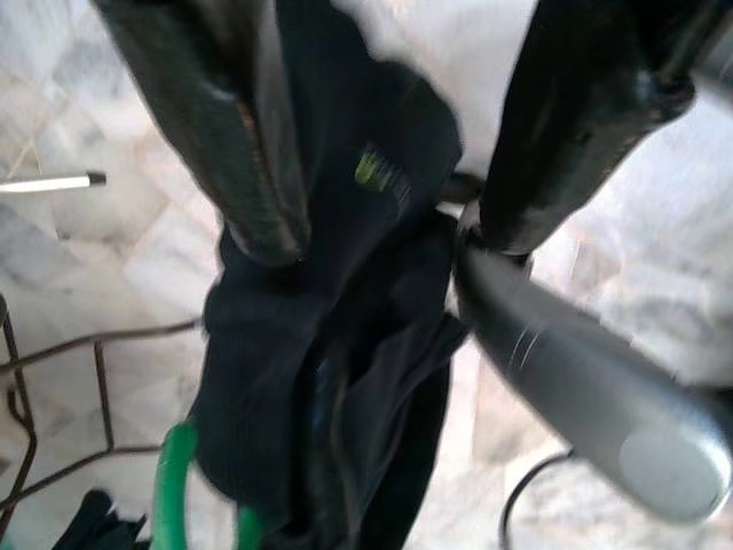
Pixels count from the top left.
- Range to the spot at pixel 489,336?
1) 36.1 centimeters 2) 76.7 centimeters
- 1
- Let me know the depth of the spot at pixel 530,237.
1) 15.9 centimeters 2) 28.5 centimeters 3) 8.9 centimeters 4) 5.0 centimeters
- 3
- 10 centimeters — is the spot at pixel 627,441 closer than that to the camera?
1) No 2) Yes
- 1
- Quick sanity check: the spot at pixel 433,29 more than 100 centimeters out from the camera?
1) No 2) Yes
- 1
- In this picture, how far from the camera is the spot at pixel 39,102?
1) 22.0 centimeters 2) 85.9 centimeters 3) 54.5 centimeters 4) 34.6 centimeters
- 2
